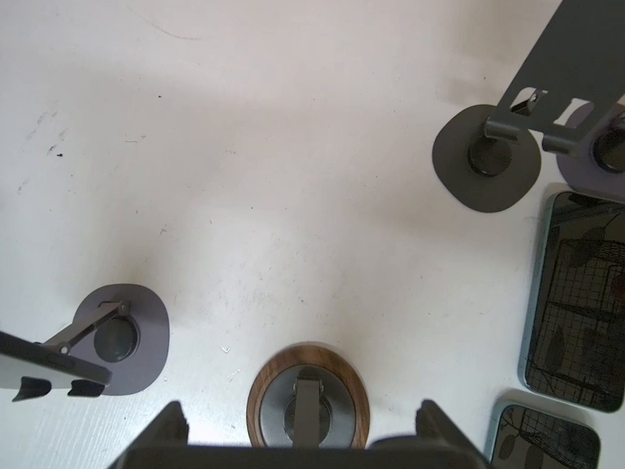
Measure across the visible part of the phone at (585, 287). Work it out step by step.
Physical span ≈ 14.7 cm
Edges: (568, 401), (600, 198)
Span in the image = √((600 - 568)² + (401 - 198)²) = 206 px
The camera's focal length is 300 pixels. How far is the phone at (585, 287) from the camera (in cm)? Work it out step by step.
Distance from the camera = focal length × physical span / span in the image = 300 × 14.7 / 206 = 21.4 cm
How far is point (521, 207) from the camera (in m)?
0.25
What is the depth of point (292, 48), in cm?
27.2
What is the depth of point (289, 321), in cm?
24.3
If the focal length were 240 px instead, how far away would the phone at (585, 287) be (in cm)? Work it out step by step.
Distance from the camera = focal length × physical span / span in the image = 240 × 14.7 / 206 = 17.1 cm
